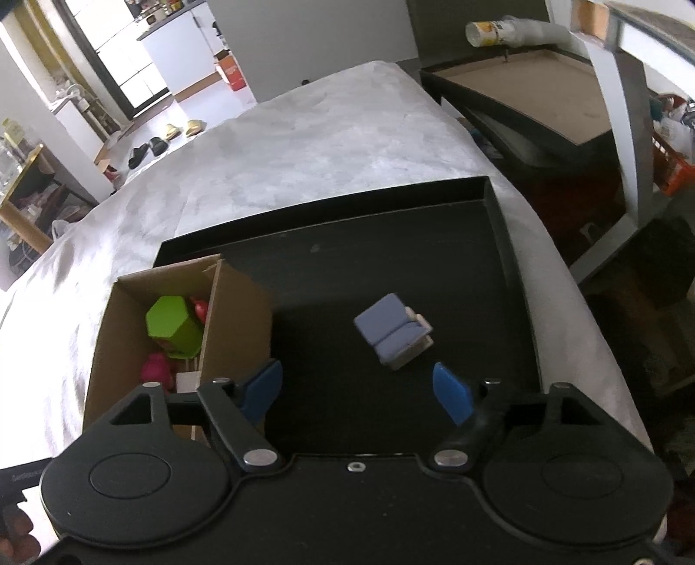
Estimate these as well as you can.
From where the picture was taken, the tray floor at [391, 260] is about 11.9 in away.
From where the picture was taken, the green block at [172, 323] is about 10.3 in away.
From where the picture was taken, the small blue toy armchair at [395, 330] is about 9.1 in away.
From where the picture was taken, the brown floor at [534, 91] is about 17.0 in away.
From where the picture was taken, the box at [234, 317] is about 9.0 in away.
From where the picture was taken, the spot at pixel [534, 346] is about 8.1 in away.
